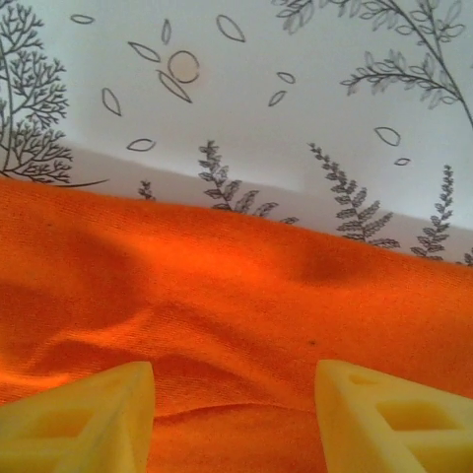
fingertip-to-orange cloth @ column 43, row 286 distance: 0.06 meters.
